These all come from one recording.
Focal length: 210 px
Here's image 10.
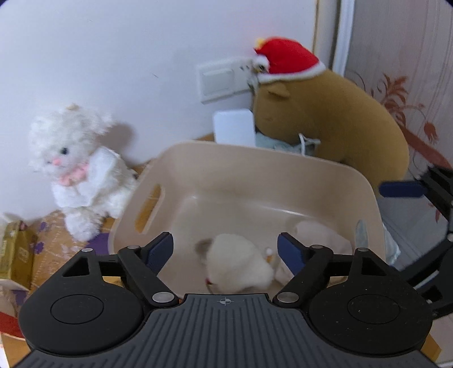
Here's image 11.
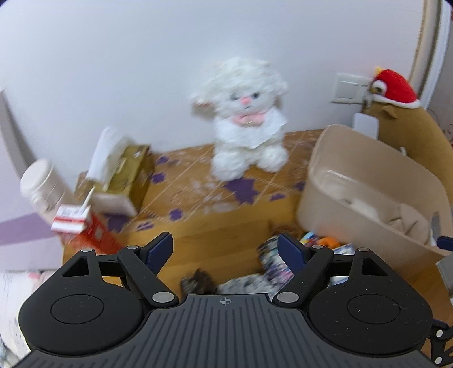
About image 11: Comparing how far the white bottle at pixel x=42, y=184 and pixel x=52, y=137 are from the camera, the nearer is the white bottle at pixel x=42, y=184.
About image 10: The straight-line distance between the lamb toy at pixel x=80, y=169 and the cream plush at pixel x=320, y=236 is 0.340 meters.
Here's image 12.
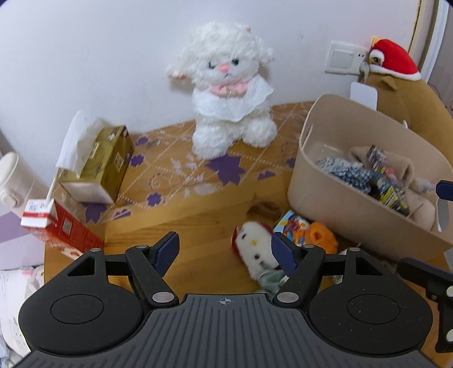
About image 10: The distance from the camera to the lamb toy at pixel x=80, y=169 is 0.254 meters.
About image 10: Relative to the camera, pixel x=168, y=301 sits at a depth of 0.058 meters.
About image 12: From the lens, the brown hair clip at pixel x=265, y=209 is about 0.294 meters away.
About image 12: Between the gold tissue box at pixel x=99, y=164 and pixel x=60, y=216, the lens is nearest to pixel x=60, y=216.
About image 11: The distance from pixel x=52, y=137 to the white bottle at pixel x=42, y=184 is 0.227 meters.
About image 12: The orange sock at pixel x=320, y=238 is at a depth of 0.235 meters.
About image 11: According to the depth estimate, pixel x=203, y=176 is 0.423 meters from the camera.
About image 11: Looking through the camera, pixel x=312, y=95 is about 0.452 meters away.
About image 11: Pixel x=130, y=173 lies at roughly 0.340 meters from the camera.
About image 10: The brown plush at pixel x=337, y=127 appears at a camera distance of 0.379 meters.
